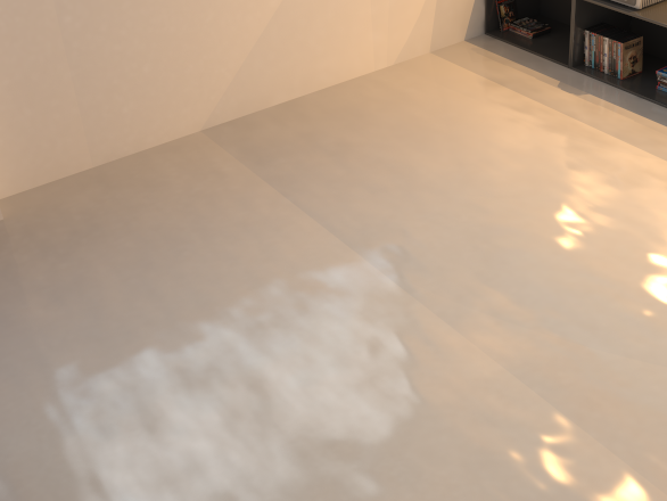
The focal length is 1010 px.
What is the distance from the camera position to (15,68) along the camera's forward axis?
4.49 m

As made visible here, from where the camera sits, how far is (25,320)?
386 cm

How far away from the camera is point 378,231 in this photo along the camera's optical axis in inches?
165

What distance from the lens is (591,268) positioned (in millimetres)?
3867

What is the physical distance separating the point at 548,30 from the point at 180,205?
97.5 inches

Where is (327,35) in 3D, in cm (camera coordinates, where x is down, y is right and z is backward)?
(-112, -4, -532)

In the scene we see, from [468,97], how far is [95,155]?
6.24 ft

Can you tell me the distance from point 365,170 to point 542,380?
5.30ft

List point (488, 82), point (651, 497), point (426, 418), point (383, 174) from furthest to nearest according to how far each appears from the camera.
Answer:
point (488, 82) → point (383, 174) → point (426, 418) → point (651, 497)

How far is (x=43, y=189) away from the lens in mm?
4762

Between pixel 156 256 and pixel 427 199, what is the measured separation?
1184mm

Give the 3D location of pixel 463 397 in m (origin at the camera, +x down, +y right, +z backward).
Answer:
(0.48, 0.42, -3.31)

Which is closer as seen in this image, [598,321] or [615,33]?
[598,321]

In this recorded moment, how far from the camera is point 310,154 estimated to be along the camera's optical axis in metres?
4.83

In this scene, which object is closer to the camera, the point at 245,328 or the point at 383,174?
the point at 245,328

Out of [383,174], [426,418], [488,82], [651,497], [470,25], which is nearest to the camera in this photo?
[651,497]

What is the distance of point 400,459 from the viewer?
3.09m

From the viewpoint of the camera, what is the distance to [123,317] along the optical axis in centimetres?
383

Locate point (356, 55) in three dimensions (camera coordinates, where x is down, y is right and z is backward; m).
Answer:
(-1.05, 0.12, -5.48)

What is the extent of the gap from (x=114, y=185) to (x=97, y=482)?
197cm

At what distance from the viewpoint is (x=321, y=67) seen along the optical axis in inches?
212

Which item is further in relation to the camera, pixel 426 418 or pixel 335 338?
pixel 335 338

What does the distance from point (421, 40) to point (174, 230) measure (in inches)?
81.8
